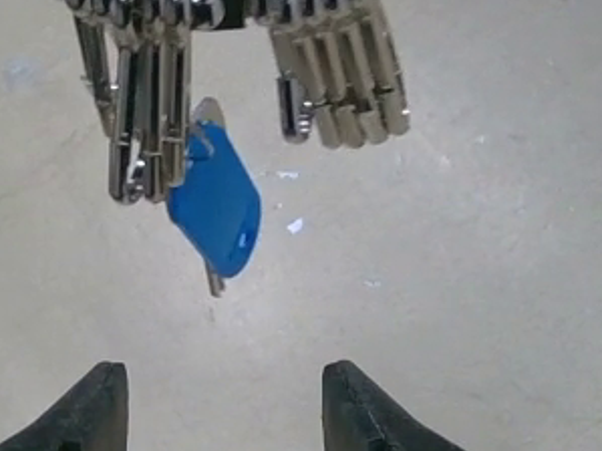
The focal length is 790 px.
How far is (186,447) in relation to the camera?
0.279 metres

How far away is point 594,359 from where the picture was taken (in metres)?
0.271

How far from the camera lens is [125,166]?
125mm

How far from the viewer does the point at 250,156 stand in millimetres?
320

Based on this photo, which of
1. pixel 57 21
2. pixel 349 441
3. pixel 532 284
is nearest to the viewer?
pixel 349 441

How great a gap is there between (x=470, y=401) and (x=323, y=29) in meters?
0.190

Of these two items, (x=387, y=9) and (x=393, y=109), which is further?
(x=387, y=9)

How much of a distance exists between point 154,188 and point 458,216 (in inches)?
7.36

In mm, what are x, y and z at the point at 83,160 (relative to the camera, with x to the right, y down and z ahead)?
(-92, -28, 331)

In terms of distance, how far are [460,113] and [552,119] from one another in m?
0.034

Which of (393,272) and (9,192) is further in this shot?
(9,192)

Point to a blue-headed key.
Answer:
(218, 212)

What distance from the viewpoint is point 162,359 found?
29.3 centimetres

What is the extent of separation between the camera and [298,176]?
0.313 m

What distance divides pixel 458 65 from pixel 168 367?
0.162 m

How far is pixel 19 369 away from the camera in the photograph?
0.300 m

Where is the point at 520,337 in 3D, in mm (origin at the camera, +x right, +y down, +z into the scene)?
(75, 39, 277)

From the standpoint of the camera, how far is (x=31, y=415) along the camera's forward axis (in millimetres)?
292
